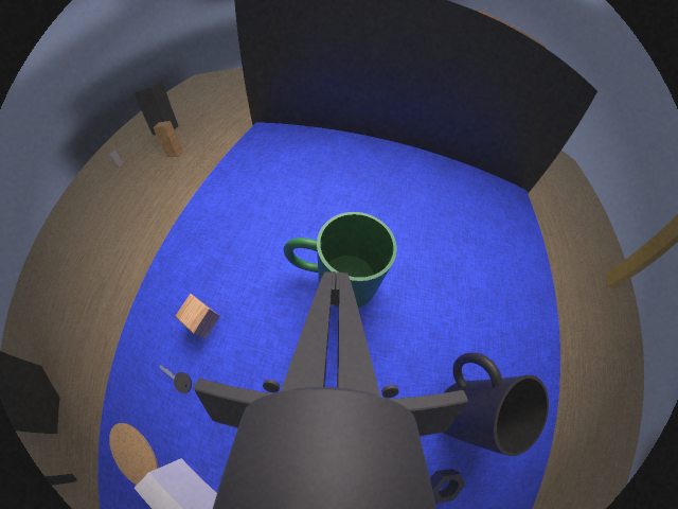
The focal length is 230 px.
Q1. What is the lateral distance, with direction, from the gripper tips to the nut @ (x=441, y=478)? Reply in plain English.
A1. Around 111 mm to the right.

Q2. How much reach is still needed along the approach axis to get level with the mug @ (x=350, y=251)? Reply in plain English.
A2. Around 99 mm forward.

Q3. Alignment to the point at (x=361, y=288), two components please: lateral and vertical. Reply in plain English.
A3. 22 mm to the right and 16 mm down, roughly.

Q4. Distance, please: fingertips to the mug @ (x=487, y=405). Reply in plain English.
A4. Around 166 mm, I'd say.

